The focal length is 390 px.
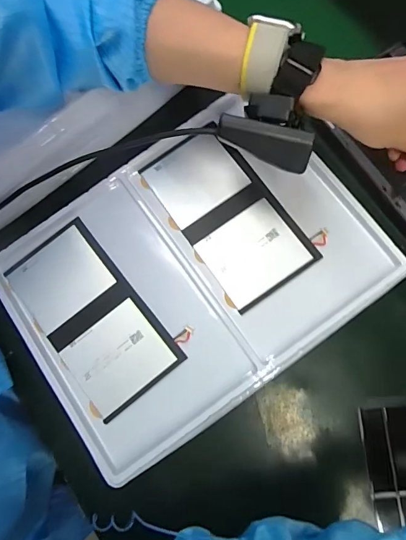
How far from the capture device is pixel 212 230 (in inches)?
14.77

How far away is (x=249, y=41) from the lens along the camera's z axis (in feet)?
0.89

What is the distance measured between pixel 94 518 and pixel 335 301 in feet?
0.95

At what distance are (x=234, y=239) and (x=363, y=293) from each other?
0.12 m

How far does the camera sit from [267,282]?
0.36 metres

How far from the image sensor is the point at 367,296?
1.154 feet

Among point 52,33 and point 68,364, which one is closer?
point 52,33

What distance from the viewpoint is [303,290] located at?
1.176 feet

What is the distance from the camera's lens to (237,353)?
0.35 m

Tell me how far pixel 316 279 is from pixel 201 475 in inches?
8.33

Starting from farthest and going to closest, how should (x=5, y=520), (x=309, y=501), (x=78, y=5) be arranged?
(x=309, y=501)
(x=5, y=520)
(x=78, y=5)

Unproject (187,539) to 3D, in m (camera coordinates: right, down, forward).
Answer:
(-0.012, 0.205, 0.303)

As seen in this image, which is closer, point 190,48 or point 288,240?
point 190,48

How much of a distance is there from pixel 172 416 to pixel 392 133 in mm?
293

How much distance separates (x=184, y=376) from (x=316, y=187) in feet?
0.70

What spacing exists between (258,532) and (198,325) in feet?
0.54

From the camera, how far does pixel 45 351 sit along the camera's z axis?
14.45 inches

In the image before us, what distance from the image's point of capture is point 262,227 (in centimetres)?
37.3

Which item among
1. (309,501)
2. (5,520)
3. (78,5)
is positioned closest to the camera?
(78,5)

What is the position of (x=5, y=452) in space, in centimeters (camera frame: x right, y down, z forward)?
(-15.7, 14.5, 31.1)

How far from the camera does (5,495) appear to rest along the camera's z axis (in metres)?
0.30

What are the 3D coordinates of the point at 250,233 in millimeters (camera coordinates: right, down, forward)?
(45, -35, 372)
